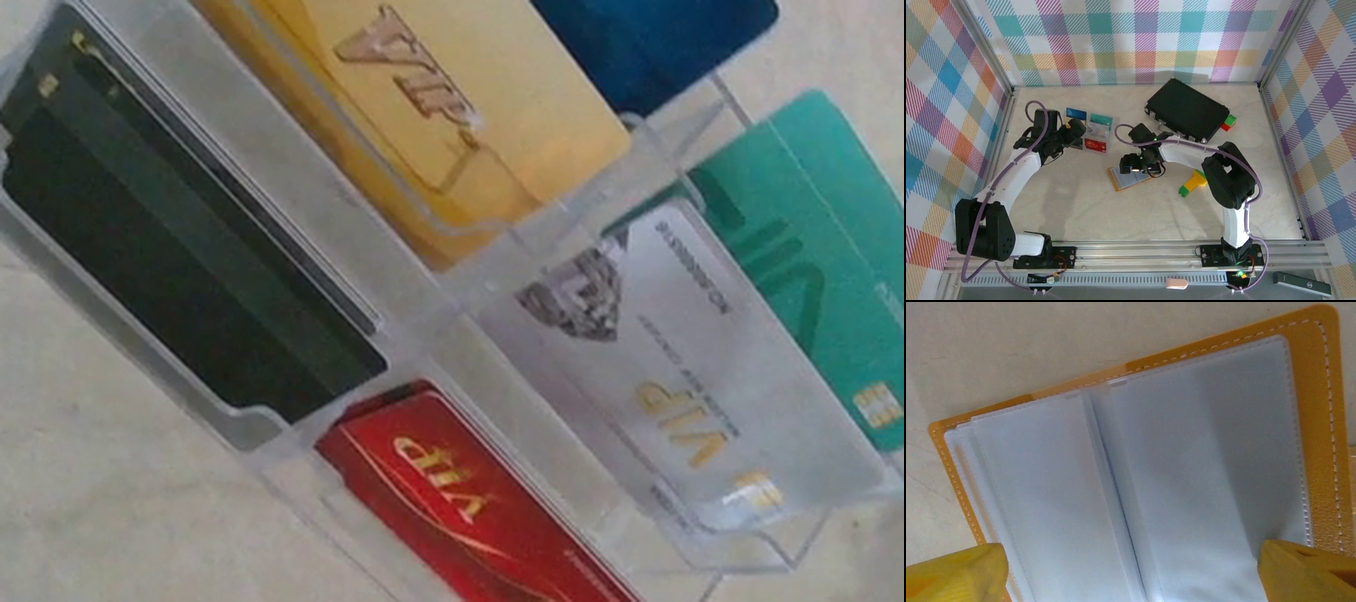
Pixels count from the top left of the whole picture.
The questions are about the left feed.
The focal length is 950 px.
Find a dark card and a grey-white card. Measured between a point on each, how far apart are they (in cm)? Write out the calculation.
Dark card: at (184, 253), depth ≈ 19.6 cm
Grey-white card: at (676, 374), depth ≈ 21.2 cm
Offset across the image ≈ 10.8 cm
Depth offset = 21.2 - 19.6 = 1.6 cm
Straight-line distance = √(offset across the image² + depth offset²) = √(10.8² + 1.6²) = 10.9 cm
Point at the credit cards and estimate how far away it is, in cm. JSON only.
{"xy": [425, 155], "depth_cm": 19.5}
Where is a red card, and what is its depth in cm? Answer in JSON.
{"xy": [471, 518], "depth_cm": 23.0}
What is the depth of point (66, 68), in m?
0.178
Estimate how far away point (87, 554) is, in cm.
21.5
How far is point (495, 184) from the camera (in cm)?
19.6
